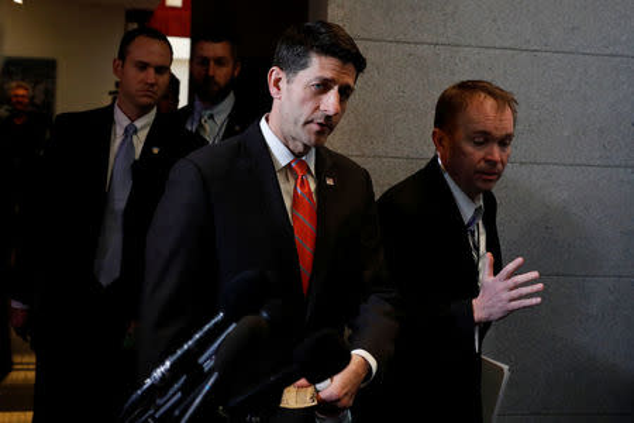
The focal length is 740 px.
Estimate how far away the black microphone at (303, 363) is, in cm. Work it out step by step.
Edge pixels: (225, 409), (345, 341)
Real size across the line of sight ≈ 20.9 cm
Apparent size = √((345 − 225)² + (409 − 341)²) = 138 px
Distance from the camera = focal length × real size / apparent size = 740 × 20.9 / 138 = 112.1 cm
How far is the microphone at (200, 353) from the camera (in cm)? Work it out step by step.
Edge pixels: (266, 276), (134, 422)
Real size across the line of sight ≈ 30.9 cm
Apparent size = √((266 − 134)² + (422 − 276)²) = 197 px
Distance from the camera = focal length × real size / apparent size = 740 × 30.9 / 197 = 116.1 cm
